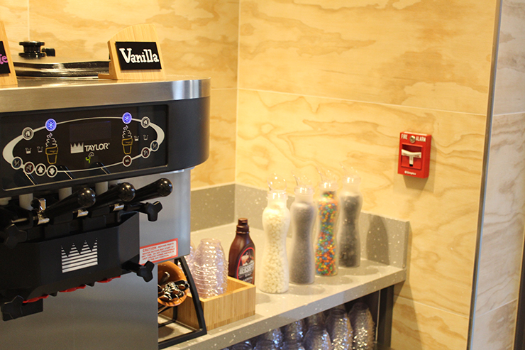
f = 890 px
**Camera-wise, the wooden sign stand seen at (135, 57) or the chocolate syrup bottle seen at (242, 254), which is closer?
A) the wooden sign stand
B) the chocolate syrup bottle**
A

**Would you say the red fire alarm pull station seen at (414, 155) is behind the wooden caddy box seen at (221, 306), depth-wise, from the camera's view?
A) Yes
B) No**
A

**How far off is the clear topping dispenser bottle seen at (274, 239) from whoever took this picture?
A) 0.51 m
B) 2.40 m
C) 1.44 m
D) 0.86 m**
B

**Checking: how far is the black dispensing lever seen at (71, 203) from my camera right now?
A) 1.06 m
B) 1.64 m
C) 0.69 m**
B

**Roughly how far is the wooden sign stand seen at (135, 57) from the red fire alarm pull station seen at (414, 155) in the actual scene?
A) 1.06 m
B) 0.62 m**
A

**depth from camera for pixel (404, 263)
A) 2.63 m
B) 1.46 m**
A

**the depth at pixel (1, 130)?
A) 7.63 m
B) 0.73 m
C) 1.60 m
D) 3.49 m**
C

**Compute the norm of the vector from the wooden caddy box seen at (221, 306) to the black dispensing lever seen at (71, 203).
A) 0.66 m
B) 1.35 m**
A

